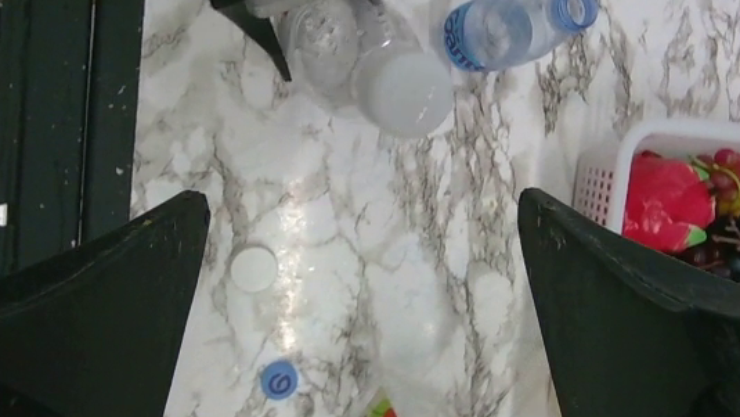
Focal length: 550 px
Q: If the blue-labelled bottle at column 506, row 29 gets picked up only if it is not farther from the camera than the white cap at column 404, row 86, does the blue-labelled bottle at column 506, row 29 get picked up?
(A) no
(B) yes
A: A
Q: Which side of the white cap at column 404, row 86 would I tap, left or right as seen in the image, to move it farther from the blue cap at column 574, row 6?
(A) left
(B) right
A: B
Q: Suppose the camera were aimed squarely at the white cap at column 404, row 86. Which way, left or right, should it pan to center the blue cap at column 574, row 6?
(A) left
(B) right
A: B
Q: If the white fruit basket at column 675, row 137 were pushed to the left in the image, would it end up nearer the photo's centre?
(A) no
(B) yes
A: B
Q: If you had to point to where the white fruit basket at column 675, row 137 isn't, would you point left or right of centre?
(A) right
(B) left
A: B
